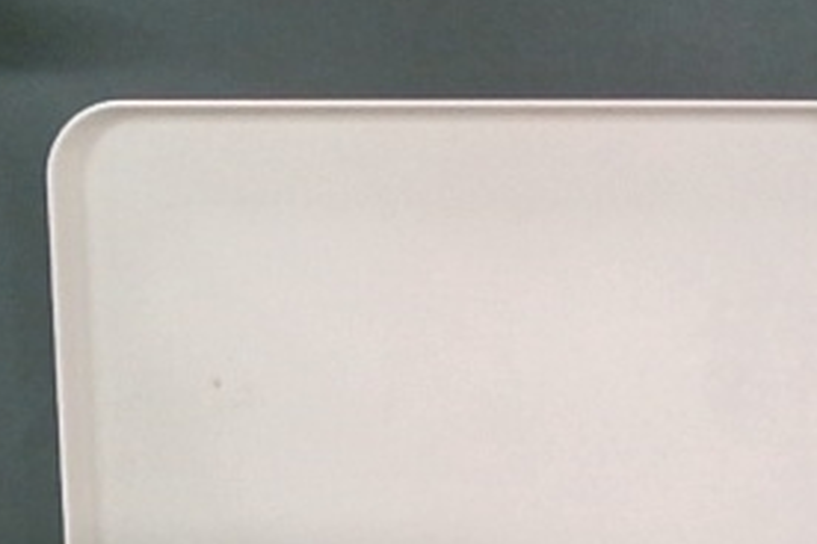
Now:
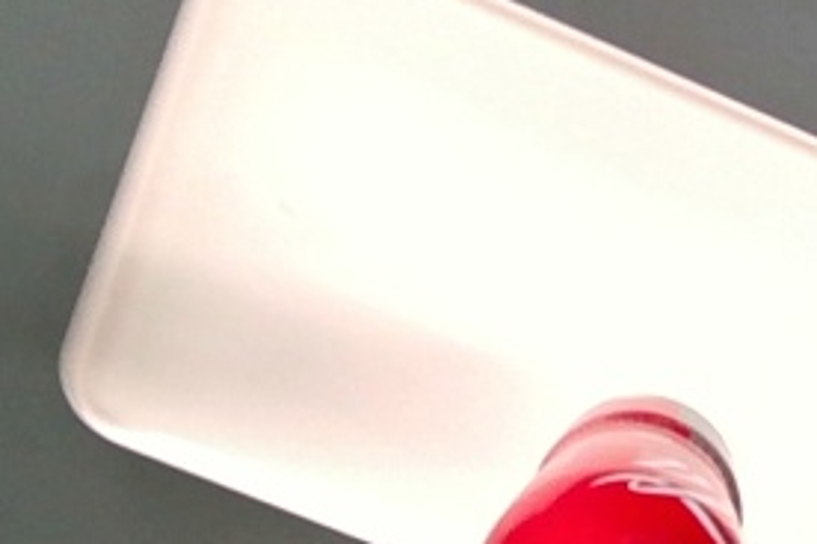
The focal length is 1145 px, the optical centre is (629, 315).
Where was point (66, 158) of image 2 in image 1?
[2, 419]
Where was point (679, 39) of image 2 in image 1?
[510, 68]
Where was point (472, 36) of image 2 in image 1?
[320, 149]
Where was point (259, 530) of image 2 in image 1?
out of view
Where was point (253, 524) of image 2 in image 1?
out of view
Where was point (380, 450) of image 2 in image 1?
out of view
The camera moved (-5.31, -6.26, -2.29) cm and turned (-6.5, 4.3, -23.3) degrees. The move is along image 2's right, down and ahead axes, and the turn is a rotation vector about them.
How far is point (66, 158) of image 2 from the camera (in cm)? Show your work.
Same point in image 1: (2, 419)
Lens distortion: small
Corrected for the turn = (2, 419) rotated by (6.5, -4.3, 23.3) degrees = (-81, 6)
Disparity in y = 6 - 158 = -152 px
Pixels from centre = 6 - 315 = -309 px
Depth = (focal length * move down - pixels from centre * move ahead) / disparity = (1145 * (-6.26) - (-309) * (-2.29)) / (-152) = (-7167.7 - 707.61) / (-152) = -7875.31 / (-152) = 51.8 cm
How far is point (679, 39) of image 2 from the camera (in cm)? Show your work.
Same point in image 1: (510, 68)
Lens distortion: small
Corrected for the turn = (510, 68) rotated by (6.5, -4.3, 23.3) degrees = (558, -117)
Disparity in y = -117 - 39 = -156 px
Pixels from centre = -117 - 315 = -432 px
Depth = (focal length * move down - pixels from centre * move ahead) / disparity = (1145 * (-6.26) - (-432) * (-2.29)) / (-156) = (-7167.7 - 989.28) / (-156) = -8156.98 / (-156) = 52.3 cm
